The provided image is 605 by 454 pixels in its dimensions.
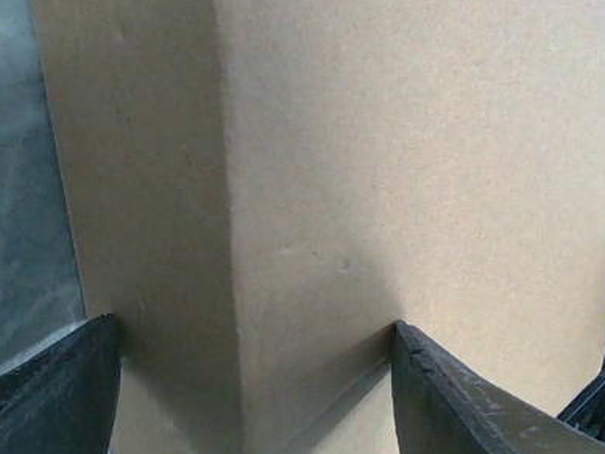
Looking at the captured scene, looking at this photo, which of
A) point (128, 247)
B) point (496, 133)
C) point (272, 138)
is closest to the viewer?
point (272, 138)

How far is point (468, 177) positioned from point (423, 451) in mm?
61

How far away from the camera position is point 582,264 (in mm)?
213

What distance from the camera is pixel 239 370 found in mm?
114

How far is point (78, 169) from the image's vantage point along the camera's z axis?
13.4 centimetres

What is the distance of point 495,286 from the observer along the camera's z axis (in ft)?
0.565

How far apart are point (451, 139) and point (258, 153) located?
2.05 inches

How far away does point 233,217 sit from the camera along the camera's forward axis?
4.02 inches

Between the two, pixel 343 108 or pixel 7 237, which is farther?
pixel 7 237

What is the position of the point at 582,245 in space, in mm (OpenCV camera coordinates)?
(86, 6, 209)

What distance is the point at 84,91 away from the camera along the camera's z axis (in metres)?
0.123

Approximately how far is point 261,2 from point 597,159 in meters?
0.139

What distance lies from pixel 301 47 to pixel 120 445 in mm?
115

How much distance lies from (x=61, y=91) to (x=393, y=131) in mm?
64

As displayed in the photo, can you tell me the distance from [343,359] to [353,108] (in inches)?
1.97

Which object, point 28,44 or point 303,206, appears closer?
point 303,206

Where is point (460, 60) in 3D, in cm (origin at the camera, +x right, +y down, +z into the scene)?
(3.0, -3.2, 13.2)

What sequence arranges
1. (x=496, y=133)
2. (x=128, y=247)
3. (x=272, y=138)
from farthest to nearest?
1. (x=496, y=133)
2. (x=128, y=247)
3. (x=272, y=138)

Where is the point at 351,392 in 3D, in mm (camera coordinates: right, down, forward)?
(10, 34, 139)

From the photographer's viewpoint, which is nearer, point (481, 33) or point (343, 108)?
point (343, 108)

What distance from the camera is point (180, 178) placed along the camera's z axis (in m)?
0.108

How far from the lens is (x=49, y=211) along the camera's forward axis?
0.477 feet

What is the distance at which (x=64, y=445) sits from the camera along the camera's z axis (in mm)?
107
